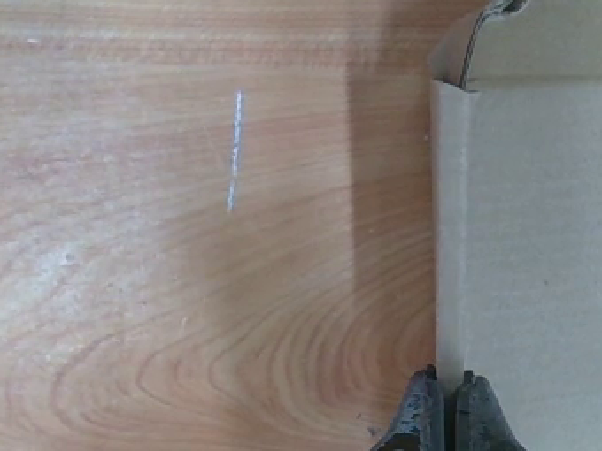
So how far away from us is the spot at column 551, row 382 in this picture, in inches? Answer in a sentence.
The z-distance from the camera to the spot at column 551, row 382 is 6.5 inches.
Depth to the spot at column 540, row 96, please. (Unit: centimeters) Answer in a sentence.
The camera sees the spot at column 540, row 96 at a depth of 15.6 centimeters.
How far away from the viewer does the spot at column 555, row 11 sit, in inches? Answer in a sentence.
Seen from the camera, the spot at column 555, row 11 lies at a depth of 5.8 inches.
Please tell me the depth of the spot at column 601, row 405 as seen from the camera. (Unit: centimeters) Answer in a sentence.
The distance between the lens and the spot at column 601, row 405 is 16.7 centimeters.
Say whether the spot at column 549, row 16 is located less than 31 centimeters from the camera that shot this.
yes
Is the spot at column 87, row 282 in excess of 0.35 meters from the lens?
no
